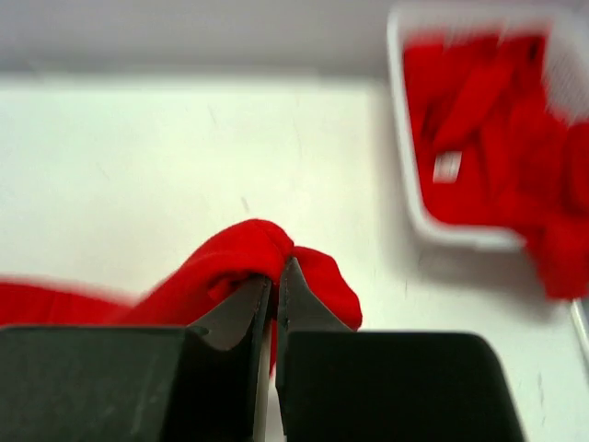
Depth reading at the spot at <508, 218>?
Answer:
around 35.2 cm
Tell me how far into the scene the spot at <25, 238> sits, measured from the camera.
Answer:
around 44.7 cm
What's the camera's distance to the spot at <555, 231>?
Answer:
around 32.5 cm
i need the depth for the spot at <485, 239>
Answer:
around 34.5 cm
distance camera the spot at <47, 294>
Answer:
around 41.0 cm
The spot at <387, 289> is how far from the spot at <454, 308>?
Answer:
around 7.9 cm
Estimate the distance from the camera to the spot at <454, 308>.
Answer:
around 42.0 cm
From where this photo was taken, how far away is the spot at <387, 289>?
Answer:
around 42.8 cm
